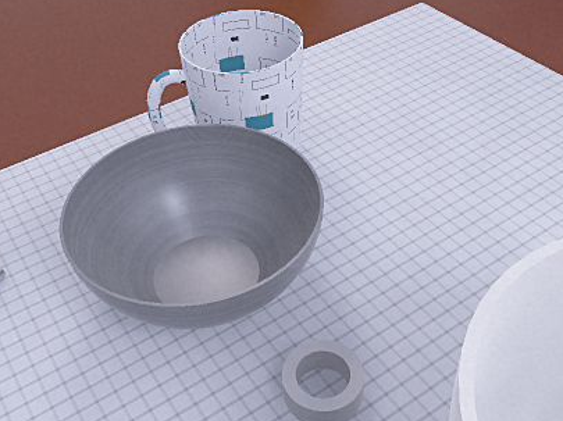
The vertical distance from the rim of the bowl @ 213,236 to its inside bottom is 0.07 m.
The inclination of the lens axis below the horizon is 44°.
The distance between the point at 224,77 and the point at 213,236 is 0.12 m.
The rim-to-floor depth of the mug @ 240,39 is 0.10 m.
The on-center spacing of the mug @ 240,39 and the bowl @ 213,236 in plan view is 0.14 m.
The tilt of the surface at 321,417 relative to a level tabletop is 89°.
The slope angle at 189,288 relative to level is 0°.
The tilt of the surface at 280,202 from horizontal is 54°.
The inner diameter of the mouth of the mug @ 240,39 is 0.09 m.
